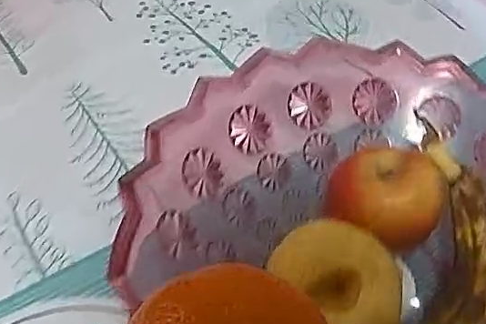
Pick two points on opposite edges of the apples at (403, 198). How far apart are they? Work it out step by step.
Physical size: about 6.3 cm
Endpoints: (338, 164), (441, 218)
Size in pixels = sqrt((441 - 338)^2 + (218 - 164)^2) = 116 px
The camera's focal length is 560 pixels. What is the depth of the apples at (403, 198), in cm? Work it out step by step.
Depth = focal length * physical size / size in pixels = 560 * 6.3 / 116 = 30.4 cm
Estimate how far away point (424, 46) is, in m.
0.443
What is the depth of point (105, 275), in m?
0.321
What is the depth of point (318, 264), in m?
0.254
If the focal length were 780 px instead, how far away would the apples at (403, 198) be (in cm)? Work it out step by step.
Depth = focal length * physical size / size in pixels = 780 * 6.3 / 116 = 42.4 cm
